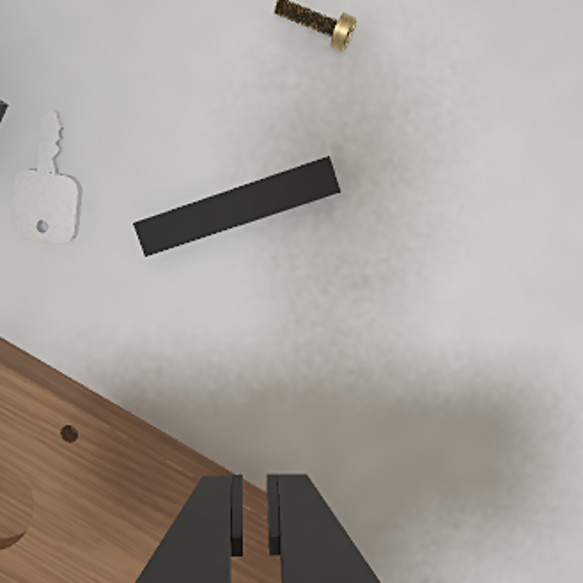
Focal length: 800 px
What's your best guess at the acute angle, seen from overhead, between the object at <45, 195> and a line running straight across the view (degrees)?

81

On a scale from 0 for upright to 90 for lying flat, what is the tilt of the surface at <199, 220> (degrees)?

90

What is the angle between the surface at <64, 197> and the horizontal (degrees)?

0

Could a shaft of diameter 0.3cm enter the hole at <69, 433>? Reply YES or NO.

YES

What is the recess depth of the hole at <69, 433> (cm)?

0.7

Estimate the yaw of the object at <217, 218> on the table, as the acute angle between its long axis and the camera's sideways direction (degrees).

19

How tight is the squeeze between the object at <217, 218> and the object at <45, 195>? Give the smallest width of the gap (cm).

1.8

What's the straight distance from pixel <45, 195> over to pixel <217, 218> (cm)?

5.4

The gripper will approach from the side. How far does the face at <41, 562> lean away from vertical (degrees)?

90

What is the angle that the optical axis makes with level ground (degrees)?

76

